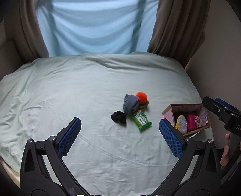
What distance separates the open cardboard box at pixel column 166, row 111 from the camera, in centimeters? roughly 43.8 cm
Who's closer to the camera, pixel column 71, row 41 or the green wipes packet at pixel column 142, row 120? the green wipes packet at pixel column 142, row 120
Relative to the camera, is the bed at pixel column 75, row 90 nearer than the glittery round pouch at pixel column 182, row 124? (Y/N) N
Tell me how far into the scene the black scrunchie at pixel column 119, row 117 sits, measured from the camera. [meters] roughly 0.435 m
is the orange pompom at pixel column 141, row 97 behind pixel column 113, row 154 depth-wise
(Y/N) Y
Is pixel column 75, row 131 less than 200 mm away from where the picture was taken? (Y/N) Y
